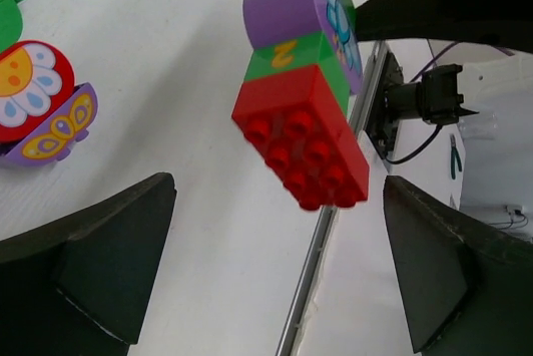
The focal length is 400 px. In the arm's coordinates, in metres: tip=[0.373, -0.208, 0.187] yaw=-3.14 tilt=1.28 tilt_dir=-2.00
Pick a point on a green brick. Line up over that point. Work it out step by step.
Green brick: pixel (311, 49)
Where the gripper would land: (61, 191)
Gap right in the image: about -0.004 m
Gap up in the image: about 0.047 m
Image right, in the arm's axes = (cos(yaw), sin(yaw)) = (cos(-3.14), sin(-3.14)) = (-1.000, -0.002)
Image up, in the arm's axes = (-sin(yaw), cos(yaw)) = (0.002, -1.000)
Move = gap right * image right + gap up * image up = -0.004 * (-1.000, -0.002) + 0.047 * (0.002, -1.000) = (0.004, -0.047) m
New position = tip + move = (0.373, -0.208) + (0.004, -0.047) = (0.377, -0.255) m
Length of the move = sqrt(0.004^2 + (-0.047)^2) = 0.047 m
Lined up before moving (within 0.02 m)? 0.047 >= 0.02, so no
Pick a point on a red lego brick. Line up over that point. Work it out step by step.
Red lego brick: pixel (289, 114)
Where the gripper would land: (61, 191)
Gap right in the image: about -0.015 m (measured parallel to the ground, though from here the point appears right of the landing spot)
Gap up in the image: about 0.021 m
Image right, in the arm's axes = (cos(yaw), sin(yaw)) = (cos(-3.14), sin(-3.14)) = (-1.000, -0.002)
Image up, in the arm's axes = (-sin(yaw), cos(yaw)) = (0.002, -1.000)
Move = gap right * image right + gap up * image up = -0.015 * (-1.000, -0.002) + 0.021 * (0.002, -1.000) = (0.015, -0.021) m
New position = tip + move = (0.373, -0.208) + (0.015, -0.021) = (0.388, -0.229) m
Length of the move = sqrt(0.015^2 + (-0.021)^2) = 0.026 m
Lined up before moving (within 0.02 m)? 0.026 >= 0.02, so no
